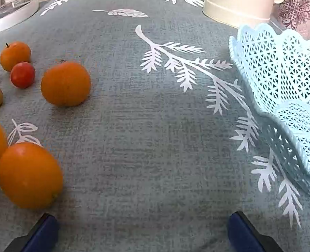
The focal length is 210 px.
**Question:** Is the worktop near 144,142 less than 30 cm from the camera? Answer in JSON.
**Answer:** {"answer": true}

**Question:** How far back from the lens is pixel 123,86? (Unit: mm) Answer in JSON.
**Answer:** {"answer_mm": 178}

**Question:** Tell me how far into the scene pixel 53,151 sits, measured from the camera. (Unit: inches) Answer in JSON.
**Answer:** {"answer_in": 5.2}

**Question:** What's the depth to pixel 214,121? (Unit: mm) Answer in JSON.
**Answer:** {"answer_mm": 154}

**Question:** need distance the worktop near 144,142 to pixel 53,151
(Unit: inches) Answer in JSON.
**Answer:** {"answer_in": 2.5}

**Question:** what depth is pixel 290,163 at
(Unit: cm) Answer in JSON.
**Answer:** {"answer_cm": 8.9}

